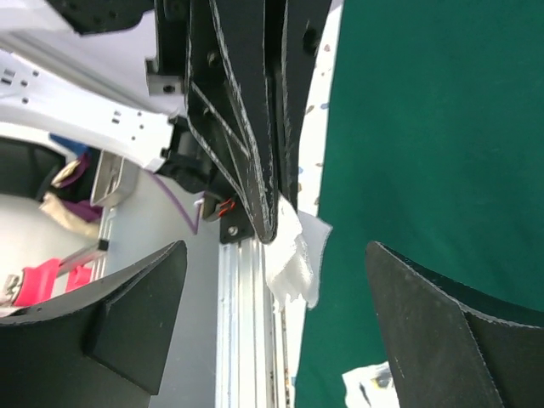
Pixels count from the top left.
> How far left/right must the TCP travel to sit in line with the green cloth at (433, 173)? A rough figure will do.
161 millimeters right
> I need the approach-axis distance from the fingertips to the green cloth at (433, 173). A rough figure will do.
165 millimeters
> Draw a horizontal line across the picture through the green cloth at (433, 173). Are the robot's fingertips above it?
no
